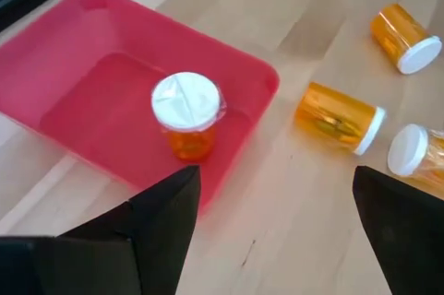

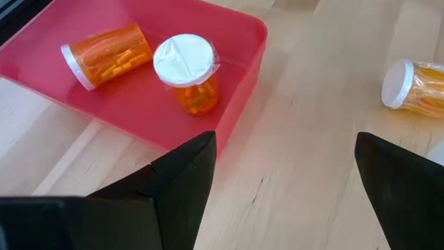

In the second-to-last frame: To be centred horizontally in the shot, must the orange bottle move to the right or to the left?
left

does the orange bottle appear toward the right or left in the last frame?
left

